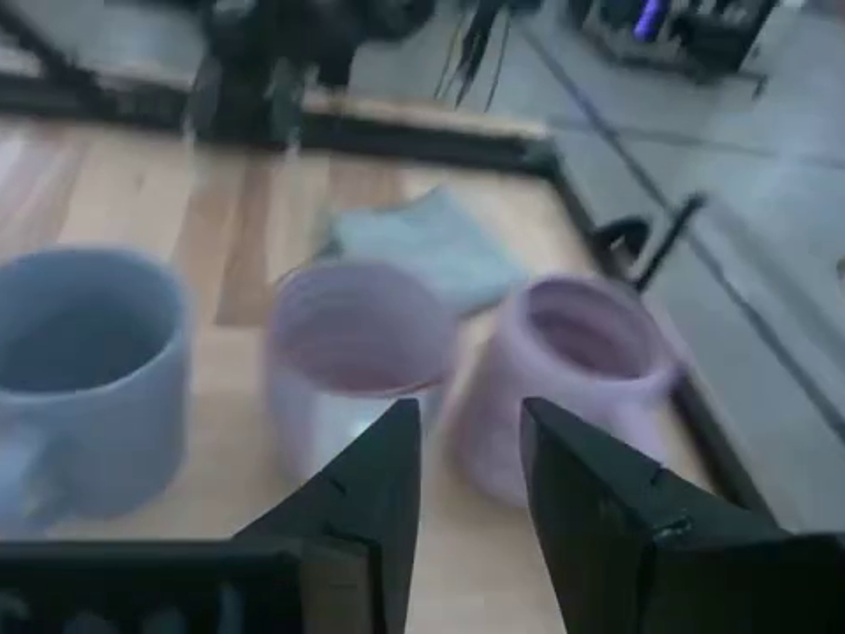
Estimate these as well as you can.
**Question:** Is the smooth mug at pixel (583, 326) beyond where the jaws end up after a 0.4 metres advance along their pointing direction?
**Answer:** nope

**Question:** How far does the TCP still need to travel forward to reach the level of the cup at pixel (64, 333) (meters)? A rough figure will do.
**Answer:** The fingertips would draw even with the cup at pixel (64, 333) after a forward move of 0.14 metres.

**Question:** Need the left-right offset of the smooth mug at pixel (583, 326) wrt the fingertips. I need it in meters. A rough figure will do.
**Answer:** In the left-right direction, the smooth mug at pixel (583, 326) is displaced from the claw by 0.07 metres to the right.

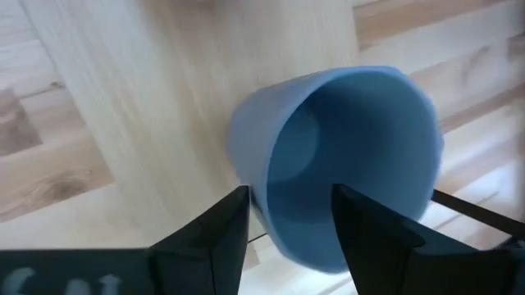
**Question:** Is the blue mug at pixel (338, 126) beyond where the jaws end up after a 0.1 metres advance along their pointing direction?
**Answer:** nope

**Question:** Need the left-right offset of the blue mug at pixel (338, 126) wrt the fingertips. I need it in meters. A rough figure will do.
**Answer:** In the left-right direction, the blue mug at pixel (338, 126) is displaced from the claw by 0.04 metres to the right.

